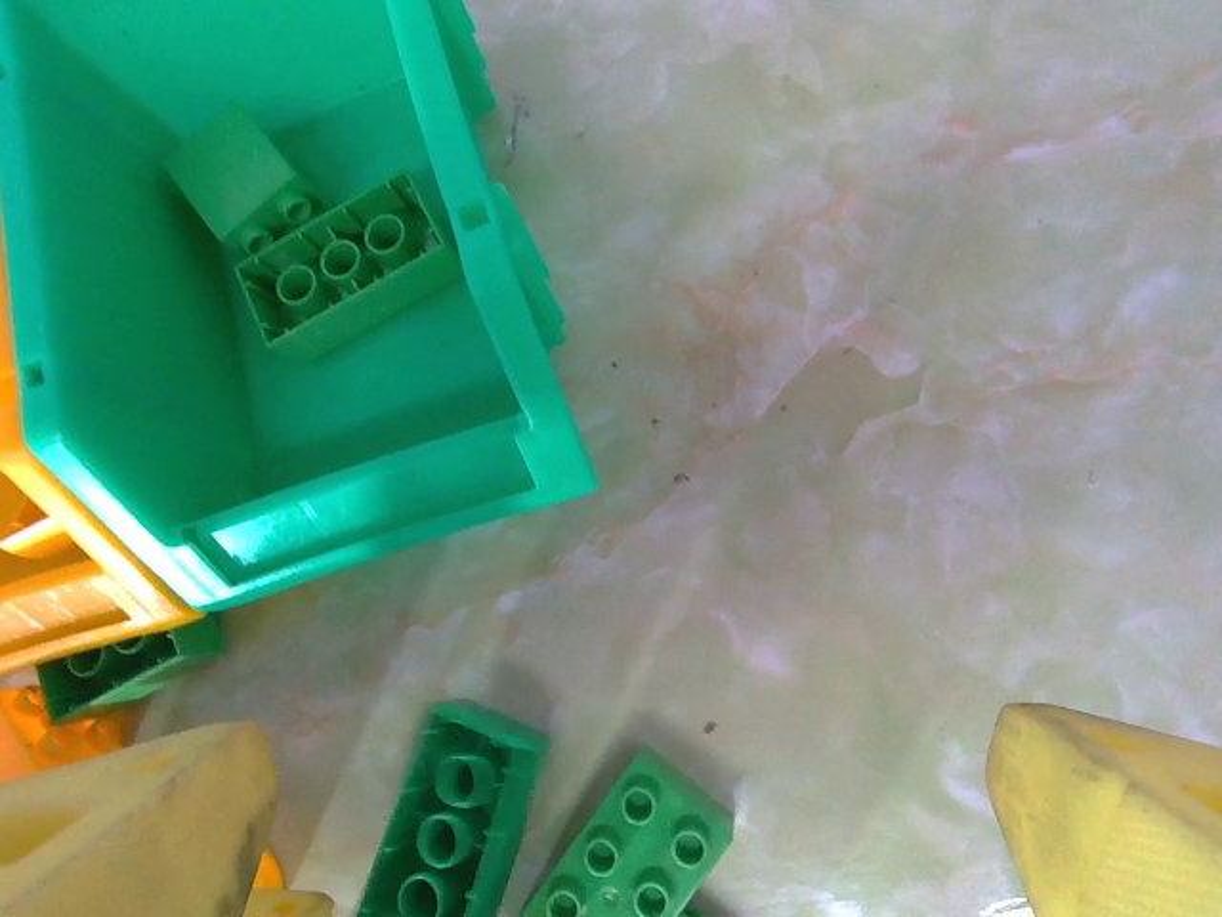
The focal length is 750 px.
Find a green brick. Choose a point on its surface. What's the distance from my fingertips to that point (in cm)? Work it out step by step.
Where the fingertips would meet: at (630, 751), depth ~ 9.3 cm
Green brick: at (451, 839), depth ~ 19.6 cm
Forward = object depth - fingertip depth = 19.6 - 9.3 = 10.3 cm
Right of the fingertips ~ -4.6 cm
Down from the fingertips ~ 6.4 cm
Distance = sqrt(forward**2 + right**2 + down**2) = sqrt(10.3**2 + (-4.6)**2 + 6.4**2) = 13.0 cm
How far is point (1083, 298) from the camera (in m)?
0.21
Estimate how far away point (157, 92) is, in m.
0.24
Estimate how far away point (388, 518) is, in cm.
19.9
